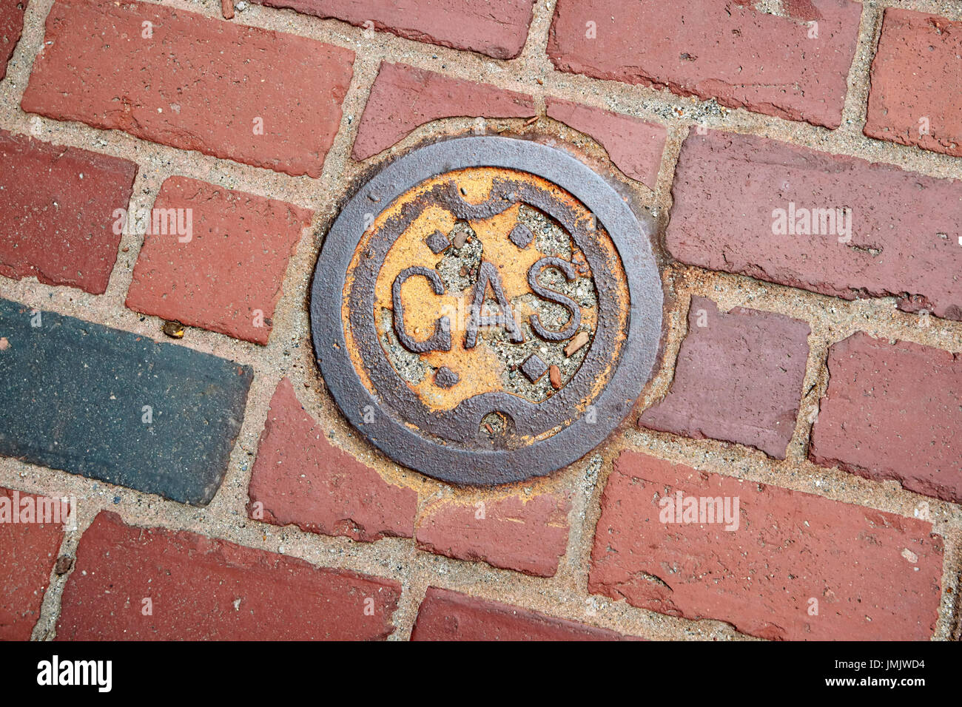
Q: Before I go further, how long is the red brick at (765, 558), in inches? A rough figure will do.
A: 8
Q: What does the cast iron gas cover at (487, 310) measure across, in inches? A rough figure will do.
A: 8
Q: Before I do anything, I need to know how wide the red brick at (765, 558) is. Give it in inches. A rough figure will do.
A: 3
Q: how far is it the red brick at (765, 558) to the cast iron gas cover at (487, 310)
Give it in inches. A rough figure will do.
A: 8
